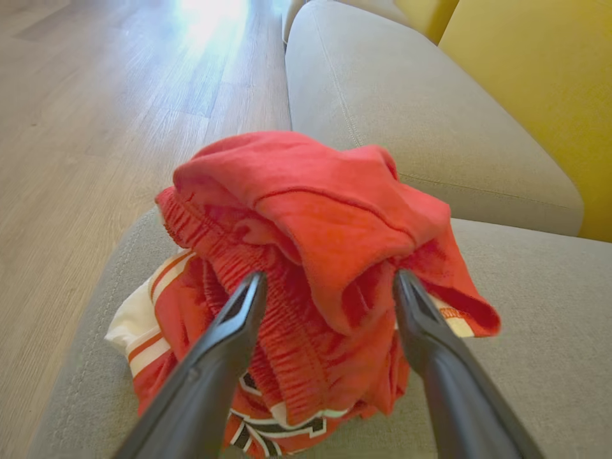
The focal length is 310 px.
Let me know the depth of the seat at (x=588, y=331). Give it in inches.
Around 10.8 in
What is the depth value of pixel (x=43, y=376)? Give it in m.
Around 0.464 m
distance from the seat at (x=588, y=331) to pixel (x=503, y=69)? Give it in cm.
Around 88.6 cm
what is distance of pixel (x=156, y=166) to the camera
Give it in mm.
Around 828 mm
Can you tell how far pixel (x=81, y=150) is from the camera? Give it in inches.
Around 31.6 in
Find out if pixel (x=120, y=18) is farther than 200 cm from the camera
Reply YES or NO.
NO
